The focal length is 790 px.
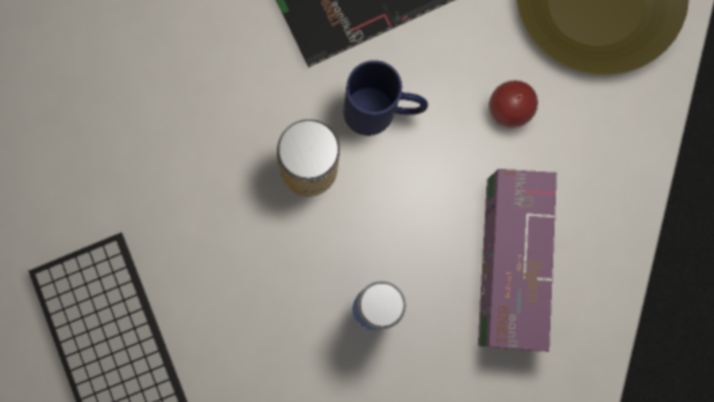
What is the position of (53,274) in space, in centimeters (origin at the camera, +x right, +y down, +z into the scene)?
(-38.6, 9.3, 97.3)

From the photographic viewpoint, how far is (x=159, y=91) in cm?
103.8

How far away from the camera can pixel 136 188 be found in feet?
3.327

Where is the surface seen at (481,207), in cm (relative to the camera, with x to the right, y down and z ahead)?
(15.6, 0.9, 103.2)

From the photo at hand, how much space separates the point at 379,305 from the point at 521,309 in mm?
182

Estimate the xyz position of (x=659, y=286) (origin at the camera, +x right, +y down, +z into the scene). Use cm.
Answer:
(63.7, 18.4, 176.4)

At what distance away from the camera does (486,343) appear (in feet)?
3.123

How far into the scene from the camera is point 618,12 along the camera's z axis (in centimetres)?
108.0

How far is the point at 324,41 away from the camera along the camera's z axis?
1.048m

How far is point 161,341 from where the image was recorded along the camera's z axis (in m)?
0.969

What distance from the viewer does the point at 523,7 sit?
41.56 inches

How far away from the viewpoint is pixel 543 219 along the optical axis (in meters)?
0.966

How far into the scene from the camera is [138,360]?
96.0cm
